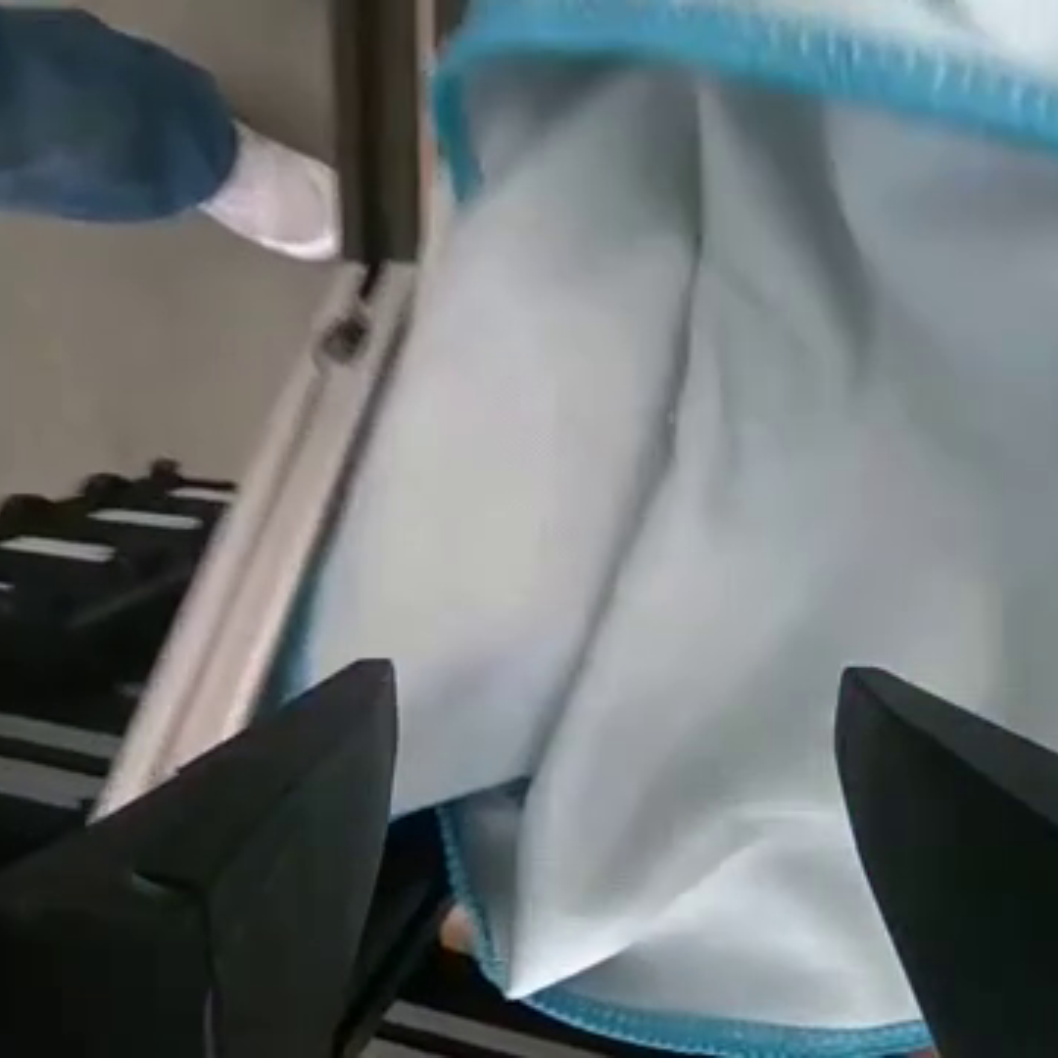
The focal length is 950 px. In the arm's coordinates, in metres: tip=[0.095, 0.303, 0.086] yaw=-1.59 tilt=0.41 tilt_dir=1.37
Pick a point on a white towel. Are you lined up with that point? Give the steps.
White towel: pixel (680, 501)
Spot straight below the gripper: (674, 630)
Error right in the picture ~ -0.001 m
Error up in the picture ~ 0.017 m
Picture right, in the arm's axes = (cos(yaw), sin(yaw)) = (cos(-1.59), sin(-1.59)) = (-0.019, -1.000)
Picture up, in the arm's axes = (-sin(yaw), cos(yaw)) = (1.000, -0.019)
Move = error right * picture right + error up * picture up = -0.001 * (-0.019, -1.000) + 0.017 * (1.000, -0.019) = (0.017, 0.001) m
New position = tip + move = (0.095, 0.303) + (0.017, 0.001) = (0.112, 0.304) m
Distance to move = sqrt(0.017**2 + 0.001**2) = 0.017 m
Lined up (within 0.02 m)? 0.017 < 0.02, so yes
